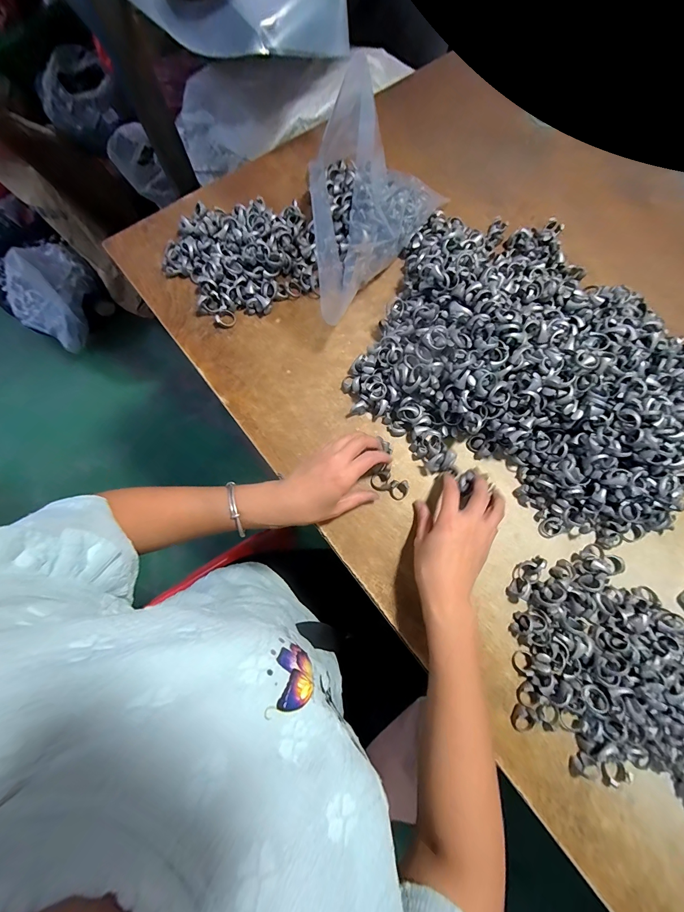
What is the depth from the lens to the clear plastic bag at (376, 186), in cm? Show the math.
Edge pixels: (362, 51), (329, 324)
Physical span parallel to the image plane ≈ 35.5 cm
Span in pixels = sqrt((362 - 329)^2 + (324 - 51)^2) = 275 px
Focal length ≈ 330 px
Depth = focal length * physical span / span in pixels = 330 * 35.5 / 275 = 42.6 cm
